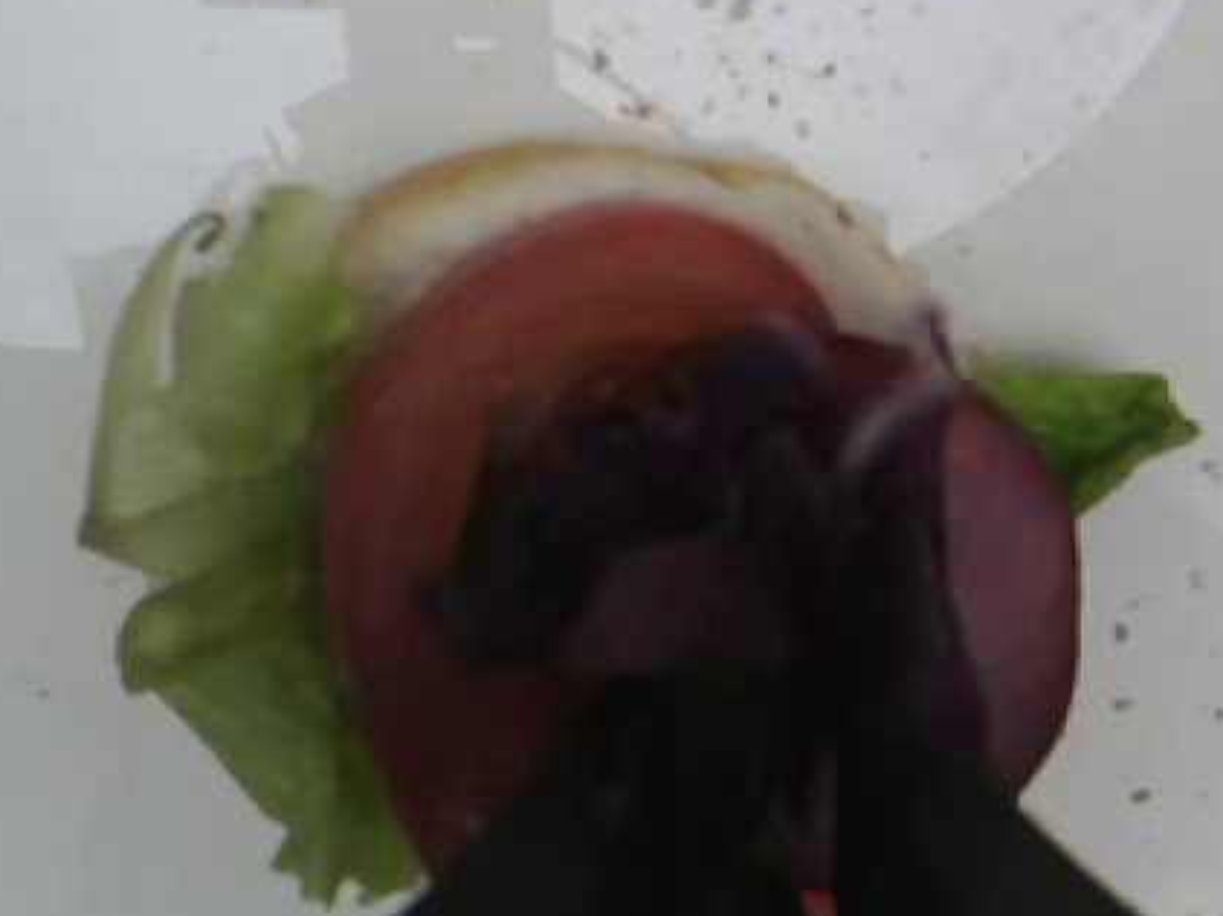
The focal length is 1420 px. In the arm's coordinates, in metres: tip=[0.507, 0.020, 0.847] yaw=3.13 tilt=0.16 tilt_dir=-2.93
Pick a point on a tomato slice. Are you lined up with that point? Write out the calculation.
Tomato slice: at (407, 505)
Spot straight below the gripper: (759, 779)
Error right in the picture ~ -0.029 m
Error up in the picture ~ 0.019 m
Picture right, in the arm's axes = (cos(yaw), sin(yaw)) = (cos(3.13), sin(3.13)) = (-1.000, 0.012)
Picture up, in the arm's axes = (-sin(yaw), cos(yaw)) = (-0.012, -1.000)
Move = error right * picture right + error up * picture up = -0.029 * (-1.000, 0.012) + 0.019 * (-0.012, -1.000) = (0.029, -0.019) m
New position = tip + move = (0.507, 0.020) + (0.029, -0.019) = (0.536, 0.001) m
Distance to move = sqrt(0.029**2 + (-0.019)**2) = 0.035 m
Lined up (within 0.02 m)? 0.035 >= 0.02, so no
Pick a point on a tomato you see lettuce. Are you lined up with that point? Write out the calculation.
Tomato you see lettuce: at (227, 589)
Spot straight below the gripper: (759, 779)
Error right in the picture ~ -0.047 m
Error up in the picture ~ 0.008 m
Picture right, in the arm's axes = (cos(yaw), sin(yaw)) = (cos(3.13), sin(3.13)) = (-1.000, 0.012)
Picture up, in the arm's axes = (-sin(yaw), cos(yaw)) = (-0.012, -1.000)
Move = error right * picture right + error up * picture up = -0.047 * (-1.000, 0.012) + 0.008 * (-0.012, -1.000) = (0.047, -0.009) m
New position = tip + move = (0.507, 0.020) + (0.047, -0.009) = (0.554, 0.011) m
Distance to move = sqrt(0.047**2 + (-0.009)**2) = 0.048 m
Lined up (within 0.02 m)? 0.048 >= 0.02, so no
